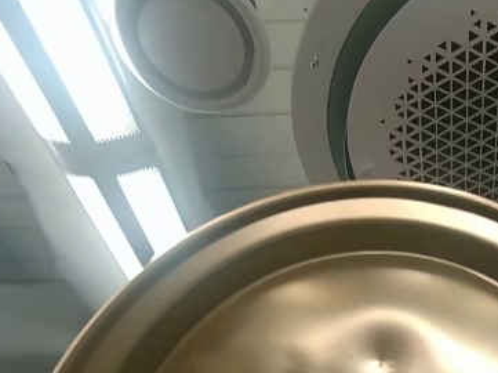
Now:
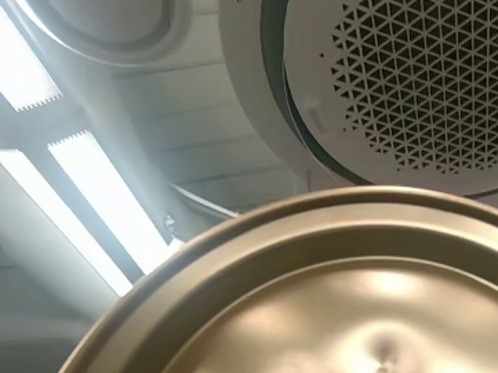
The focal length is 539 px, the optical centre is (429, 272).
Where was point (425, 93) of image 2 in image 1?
[476, 166]
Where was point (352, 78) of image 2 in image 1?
[408, 144]
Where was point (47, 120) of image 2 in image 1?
[121, 153]
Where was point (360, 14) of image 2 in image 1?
[424, 88]
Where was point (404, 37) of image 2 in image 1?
[463, 113]
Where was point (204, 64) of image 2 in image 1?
[272, 114]
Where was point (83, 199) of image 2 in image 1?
[139, 228]
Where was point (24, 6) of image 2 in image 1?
[122, 53]
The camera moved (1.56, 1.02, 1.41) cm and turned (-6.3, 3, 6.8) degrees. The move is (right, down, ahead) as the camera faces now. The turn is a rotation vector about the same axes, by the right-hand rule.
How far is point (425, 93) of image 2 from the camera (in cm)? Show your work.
In image 1: (476, 166)
Lens distortion: small
Without the rotation = (476, 166) rotated by (6.3, -3, -6.8) degrees = (432, 100)
Shift in x = 432 − 425 = 7 px, too small to triangulate
Estimated depth ≈ 110.1 cm
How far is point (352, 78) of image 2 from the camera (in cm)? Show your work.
In image 1: (408, 144)
Lens distortion: small
Without the rotation = (408, 144) rotated by (6.3, -3, -6.8) degrees = (359, 84)
Shift in x = 359 − 352 = 7 px, too small to triangulate
Estimated depth ≈ 106.7 cm
